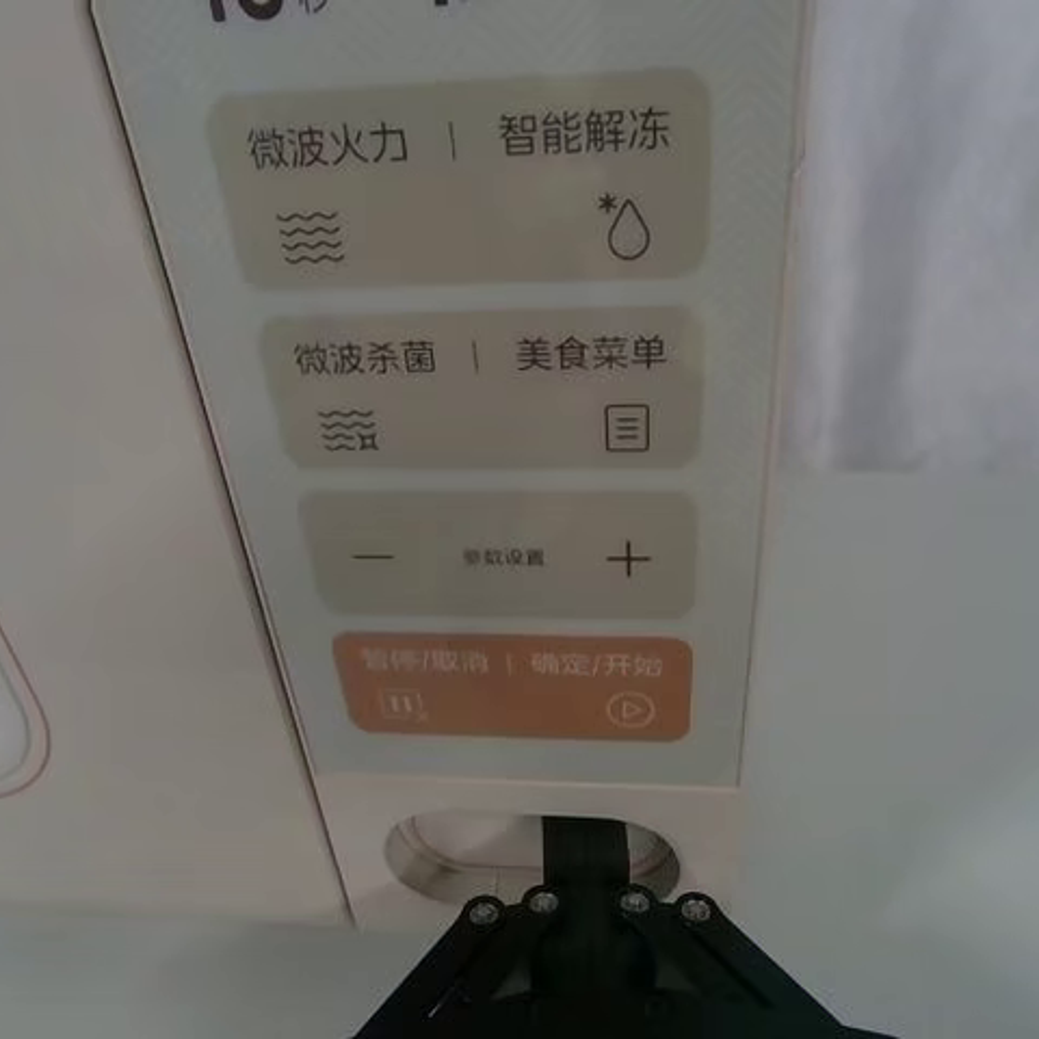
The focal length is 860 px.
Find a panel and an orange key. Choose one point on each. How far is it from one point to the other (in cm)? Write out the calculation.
Panel: at (477, 410), depth ≈ 11.4 cm
Orange key: at (492, 689), depth ≈ 14.0 cm
Offset across the image ≈ 4.2 cm
Depth offset = 14.0 - 11.4 = 2.6 cm
Straight-line distance = sqrt(offset across the image^2 + depth offset^2) = sqrt(4.2^2 + 2.6^2) = 4.9 cm
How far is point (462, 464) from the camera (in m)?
0.118
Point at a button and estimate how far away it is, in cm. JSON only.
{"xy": [496, 849], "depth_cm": 17.3}
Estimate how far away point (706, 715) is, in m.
0.139
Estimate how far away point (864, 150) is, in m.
0.368
